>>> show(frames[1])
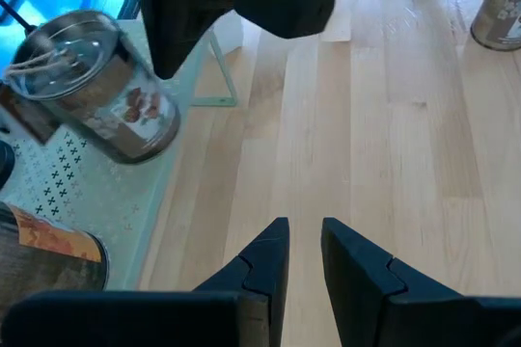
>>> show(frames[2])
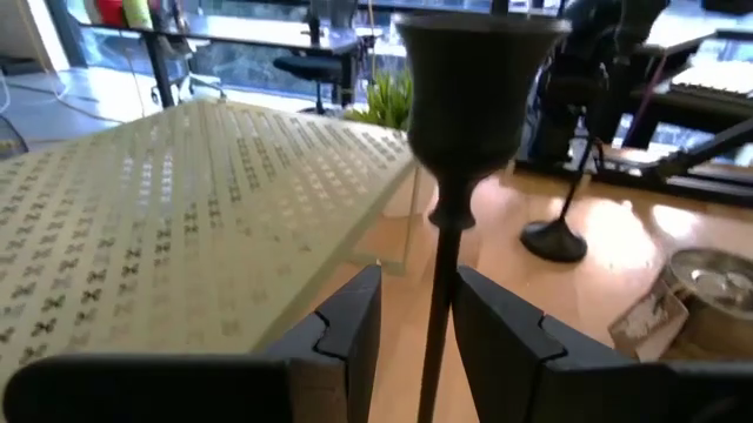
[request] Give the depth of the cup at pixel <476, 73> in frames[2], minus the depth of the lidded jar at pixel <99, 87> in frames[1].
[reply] -12.6 centimeters.
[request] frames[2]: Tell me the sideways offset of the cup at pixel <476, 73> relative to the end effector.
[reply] 0.9 centimeters right.
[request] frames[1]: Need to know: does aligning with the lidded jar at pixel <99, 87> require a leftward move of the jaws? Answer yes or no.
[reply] Yes.
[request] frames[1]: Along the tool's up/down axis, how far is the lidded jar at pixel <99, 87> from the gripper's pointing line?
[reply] 4.2 centimeters up.
